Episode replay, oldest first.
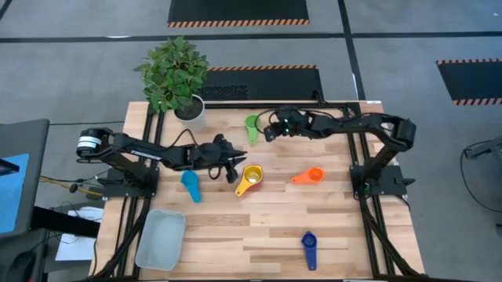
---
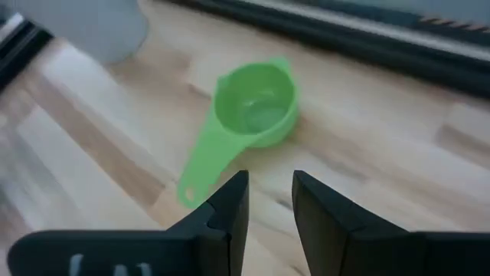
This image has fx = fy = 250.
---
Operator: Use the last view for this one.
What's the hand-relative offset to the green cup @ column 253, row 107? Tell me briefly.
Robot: Should be 0.7cm left, 0.2cm up and 13.5cm forward.
